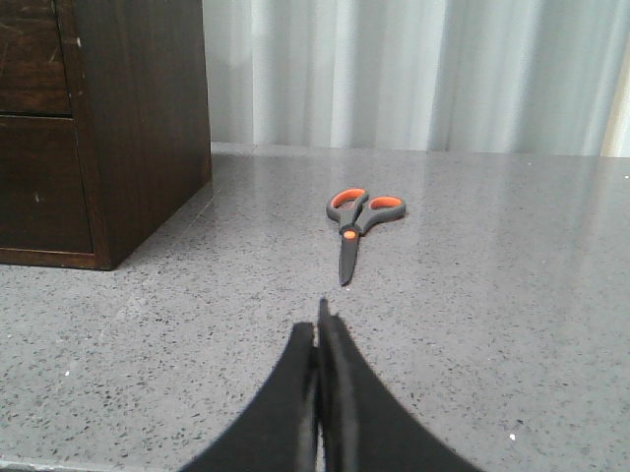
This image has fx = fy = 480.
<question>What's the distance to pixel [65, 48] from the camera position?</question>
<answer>I'd estimate 30.1 cm.</answer>
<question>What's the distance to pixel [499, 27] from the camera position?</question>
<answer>I'd estimate 69.1 cm.</answer>
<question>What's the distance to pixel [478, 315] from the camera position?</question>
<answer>I'd estimate 31.9 cm.</answer>
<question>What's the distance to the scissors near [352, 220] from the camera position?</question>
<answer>I'd estimate 45.3 cm.</answer>
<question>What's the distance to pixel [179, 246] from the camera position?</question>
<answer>I'd estimate 40.6 cm.</answer>
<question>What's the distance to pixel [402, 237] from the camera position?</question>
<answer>I'd estimate 43.9 cm.</answer>
